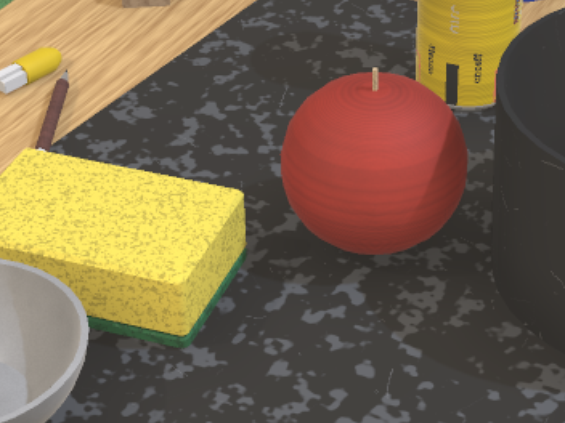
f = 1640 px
Compare the point at <438, 77> with the point at <156, 273>: which one is closer to the camera? Answer: point at <156, 273>
i need the depth for the point at <456, 266>
(in millimetres) Leave out the unit. Answer: 741
How far is the point at <381, 236> located from the point at <12, 136>? (in millimetres) Leave out the unit. Answer: 226
